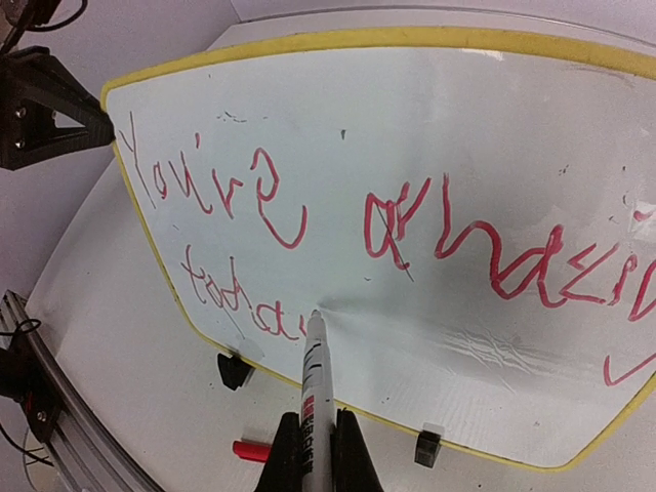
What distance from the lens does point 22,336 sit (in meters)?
0.378

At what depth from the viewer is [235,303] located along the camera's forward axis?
0.209m

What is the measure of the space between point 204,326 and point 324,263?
6.25 inches

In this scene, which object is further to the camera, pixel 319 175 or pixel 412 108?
pixel 319 175

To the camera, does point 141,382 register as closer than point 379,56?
No

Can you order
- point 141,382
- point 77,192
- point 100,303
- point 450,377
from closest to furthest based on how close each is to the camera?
point 450,377 < point 141,382 < point 100,303 < point 77,192

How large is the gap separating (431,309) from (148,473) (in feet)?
0.996

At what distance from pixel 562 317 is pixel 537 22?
0.503 m

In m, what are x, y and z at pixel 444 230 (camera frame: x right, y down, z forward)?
(0.039, -0.005, 0.107)

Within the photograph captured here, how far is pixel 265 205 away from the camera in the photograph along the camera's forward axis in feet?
0.470

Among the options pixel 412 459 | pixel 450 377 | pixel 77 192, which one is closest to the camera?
pixel 450 377

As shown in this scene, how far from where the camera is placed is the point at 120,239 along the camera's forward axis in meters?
0.419

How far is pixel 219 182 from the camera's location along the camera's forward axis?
0.150 metres

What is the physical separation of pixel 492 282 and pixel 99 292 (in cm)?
44.0

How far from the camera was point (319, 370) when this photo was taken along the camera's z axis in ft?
0.367

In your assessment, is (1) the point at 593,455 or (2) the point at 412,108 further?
(1) the point at 593,455

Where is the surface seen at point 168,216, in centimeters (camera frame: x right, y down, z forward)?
(-8.9, -1.7, 19.3)

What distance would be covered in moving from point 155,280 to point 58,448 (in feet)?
0.801

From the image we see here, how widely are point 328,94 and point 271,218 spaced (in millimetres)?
62

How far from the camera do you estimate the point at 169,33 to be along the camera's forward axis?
1.859 feet

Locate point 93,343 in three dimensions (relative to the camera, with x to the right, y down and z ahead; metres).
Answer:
(-0.271, 0.116, 0.351)

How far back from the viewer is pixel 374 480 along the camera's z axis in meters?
0.062

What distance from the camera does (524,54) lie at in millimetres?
66
